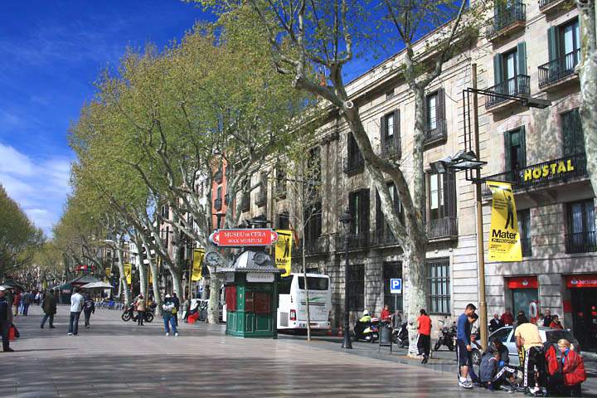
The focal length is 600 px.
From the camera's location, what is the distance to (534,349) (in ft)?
39.4

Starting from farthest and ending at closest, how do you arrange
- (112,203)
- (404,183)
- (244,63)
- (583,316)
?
(112,203) > (244,63) > (583,316) > (404,183)

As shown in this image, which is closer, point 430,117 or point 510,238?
point 510,238

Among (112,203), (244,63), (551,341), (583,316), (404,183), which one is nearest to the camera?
(551,341)

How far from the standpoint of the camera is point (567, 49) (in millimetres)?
21547

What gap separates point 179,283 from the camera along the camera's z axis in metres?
41.2

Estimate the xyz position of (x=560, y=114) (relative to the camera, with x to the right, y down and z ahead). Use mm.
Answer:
(9374, -3045, 21609)

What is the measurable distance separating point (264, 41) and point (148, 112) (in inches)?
503

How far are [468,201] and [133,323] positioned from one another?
19.5m

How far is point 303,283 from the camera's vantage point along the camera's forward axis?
29.2m

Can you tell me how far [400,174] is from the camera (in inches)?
669

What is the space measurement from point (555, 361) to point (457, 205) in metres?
14.8

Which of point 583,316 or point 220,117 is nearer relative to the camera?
point 583,316

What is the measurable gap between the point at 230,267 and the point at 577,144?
13892mm

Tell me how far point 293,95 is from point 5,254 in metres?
50.3

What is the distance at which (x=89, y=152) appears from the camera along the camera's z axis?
3744 centimetres

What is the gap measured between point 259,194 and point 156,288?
10.6 metres

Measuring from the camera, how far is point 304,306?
28.8 meters

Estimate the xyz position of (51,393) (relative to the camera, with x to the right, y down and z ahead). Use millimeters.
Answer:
(-4074, 3212, 9961)

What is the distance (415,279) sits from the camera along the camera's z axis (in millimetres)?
16984

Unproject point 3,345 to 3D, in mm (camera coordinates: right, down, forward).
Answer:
(-8218, 4080, 16812)

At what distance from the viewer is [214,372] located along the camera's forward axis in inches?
518

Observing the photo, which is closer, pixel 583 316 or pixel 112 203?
pixel 583 316
